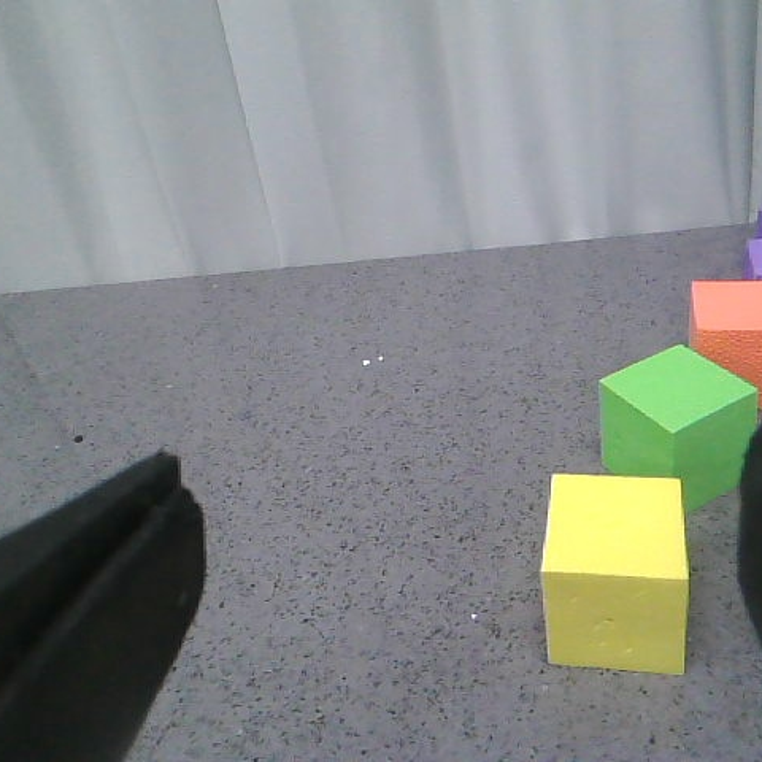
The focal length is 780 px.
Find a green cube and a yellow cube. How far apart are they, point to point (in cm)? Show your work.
Green cube: pixel (675, 411), depth: about 40.3 cm
Yellow cube: pixel (616, 556), depth: about 32.6 cm
Offset in the image plane: about 6.9 cm
Depth offset = 40.3 - 32.6 = 7.7 cm
Total distance = sqrt(offset in the image plane^2 + depth offset^2) = sqrt(6.9^2 + 7.7^2) = 10.3 cm
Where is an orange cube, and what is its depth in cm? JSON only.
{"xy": [743, 321], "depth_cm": 47.2}
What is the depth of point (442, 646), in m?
0.371
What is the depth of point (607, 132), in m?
0.686
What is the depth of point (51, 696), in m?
0.068
